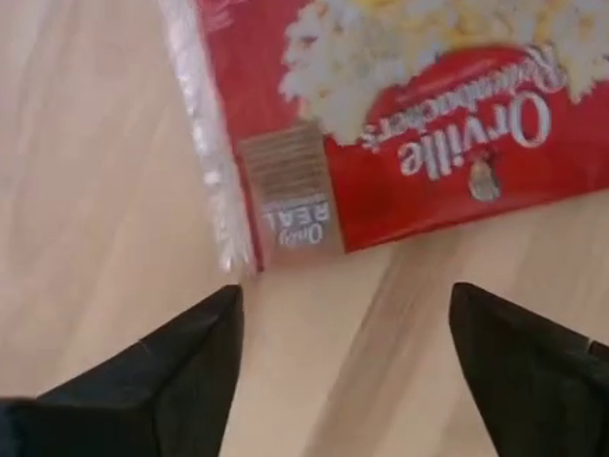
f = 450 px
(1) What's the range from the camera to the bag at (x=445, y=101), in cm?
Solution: 14.9 centimetres
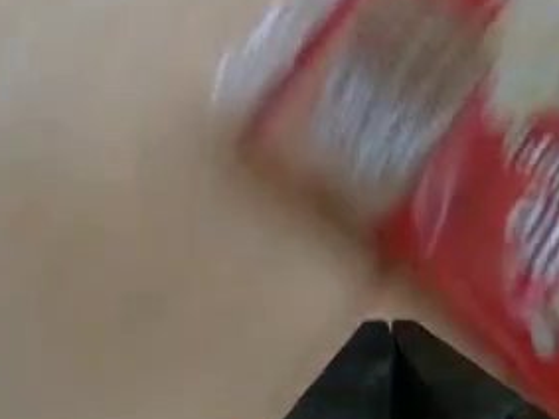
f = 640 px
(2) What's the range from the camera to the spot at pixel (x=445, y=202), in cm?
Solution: 12.5 centimetres
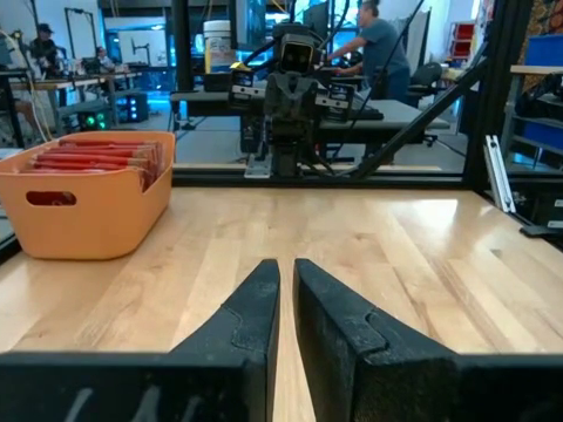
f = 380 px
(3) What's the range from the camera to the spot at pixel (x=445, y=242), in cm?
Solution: 53.7 centimetres
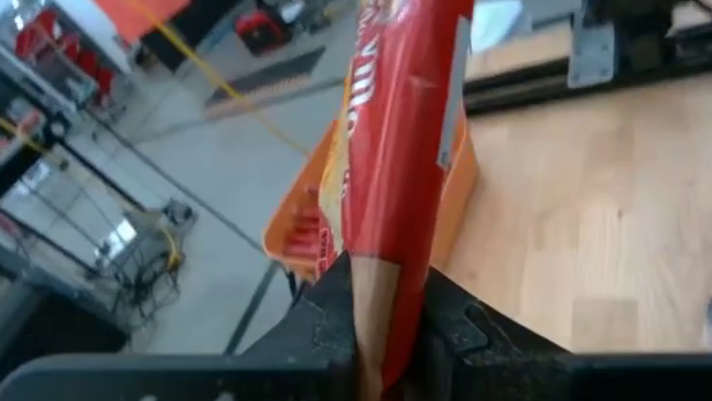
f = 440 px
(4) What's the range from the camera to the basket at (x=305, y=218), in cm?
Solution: 51.7 centimetres
